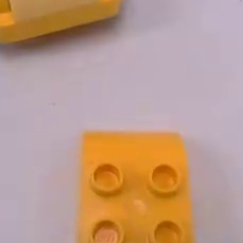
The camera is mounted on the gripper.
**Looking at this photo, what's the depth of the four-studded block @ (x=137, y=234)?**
Close to 10.9 cm.

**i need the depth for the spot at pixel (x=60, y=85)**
The spot at pixel (x=60, y=85) sits about 15.8 cm away.

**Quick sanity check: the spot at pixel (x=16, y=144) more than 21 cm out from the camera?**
No

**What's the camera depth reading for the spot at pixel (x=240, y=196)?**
14.0 cm, roughly.

